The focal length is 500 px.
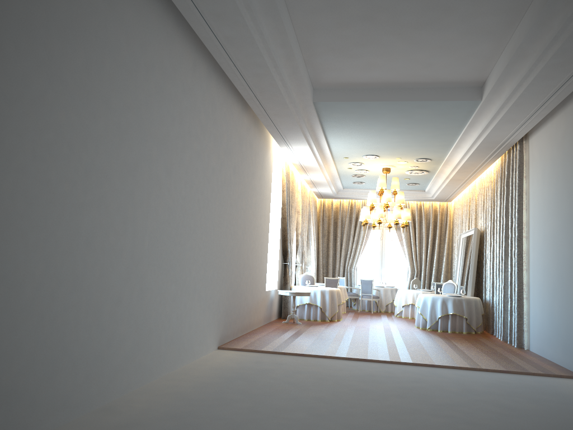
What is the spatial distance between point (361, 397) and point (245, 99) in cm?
508

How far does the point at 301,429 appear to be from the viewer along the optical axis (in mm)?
4191

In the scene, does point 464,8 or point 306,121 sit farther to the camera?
point 306,121

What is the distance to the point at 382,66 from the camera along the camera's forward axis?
7.88 metres

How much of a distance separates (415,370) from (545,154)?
4.70m

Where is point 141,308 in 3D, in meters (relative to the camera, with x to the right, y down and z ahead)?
(-1.54, 1.00, 5.28)

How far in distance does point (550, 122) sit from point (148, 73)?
697 cm

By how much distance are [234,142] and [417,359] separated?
15.2 ft

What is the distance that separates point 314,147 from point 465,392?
6.89 meters

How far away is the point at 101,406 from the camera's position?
4533mm

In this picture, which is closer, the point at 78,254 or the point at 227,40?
the point at 78,254

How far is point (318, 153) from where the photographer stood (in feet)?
39.6

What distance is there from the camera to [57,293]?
386 centimetres

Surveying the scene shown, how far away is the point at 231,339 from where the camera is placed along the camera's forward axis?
343 inches

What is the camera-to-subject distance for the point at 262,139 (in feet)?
34.7

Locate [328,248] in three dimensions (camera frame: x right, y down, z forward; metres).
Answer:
(1.59, 1.29, 18.95)

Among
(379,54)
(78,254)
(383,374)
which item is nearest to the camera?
(78,254)

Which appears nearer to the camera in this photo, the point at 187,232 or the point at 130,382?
the point at 130,382

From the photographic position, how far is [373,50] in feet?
24.0

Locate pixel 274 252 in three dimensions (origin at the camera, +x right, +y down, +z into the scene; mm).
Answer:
(-312, 978, 12850)

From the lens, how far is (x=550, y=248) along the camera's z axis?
8459 millimetres

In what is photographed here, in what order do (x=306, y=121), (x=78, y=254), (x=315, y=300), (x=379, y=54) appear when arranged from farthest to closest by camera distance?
(x=315, y=300)
(x=306, y=121)
(x=379, y=54)
(x=78, y=254)

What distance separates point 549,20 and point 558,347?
201 inches
